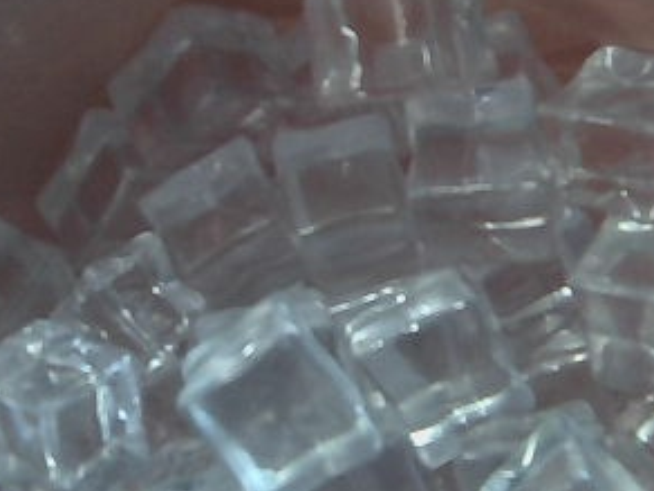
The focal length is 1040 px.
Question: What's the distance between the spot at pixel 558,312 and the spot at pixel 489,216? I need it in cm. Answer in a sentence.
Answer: The spot at pixel 558,312 and the spot at pixel 489,216 are 2.0 cm apart.

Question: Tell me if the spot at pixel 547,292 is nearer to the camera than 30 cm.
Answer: Yep.

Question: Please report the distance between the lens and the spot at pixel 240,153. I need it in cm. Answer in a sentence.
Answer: The depth of the spot at pixel 240,153 is 17.8 cm.

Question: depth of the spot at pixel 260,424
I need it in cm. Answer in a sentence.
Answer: The spot at pixel 260,424 has a depth from the camera of 16.7 cm.

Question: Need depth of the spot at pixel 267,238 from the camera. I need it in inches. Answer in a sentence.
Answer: Along the camera's viewing axis, the spot at pixel 267,238 is 7.0 in out.

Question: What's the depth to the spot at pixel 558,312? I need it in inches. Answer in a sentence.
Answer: Measured from the camera, the spot at pixel 558,312 is 7.0 in away.

